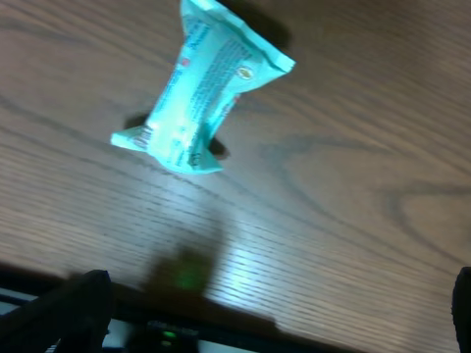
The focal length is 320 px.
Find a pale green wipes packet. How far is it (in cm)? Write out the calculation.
Pixel: (229, 63)
Opposite edges: (168, 168), (243, 21)
Size in the image = √((243 - 168)² + (168 - 21)²) = 165 px
True size ≈ 11.0 cm
Distance from the camera = focal length × true size / size in the image = 320 × 11.0 / 165 = 21.3 cm
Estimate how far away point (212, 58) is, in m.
0.20
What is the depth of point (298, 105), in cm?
24.9
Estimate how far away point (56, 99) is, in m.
0.24
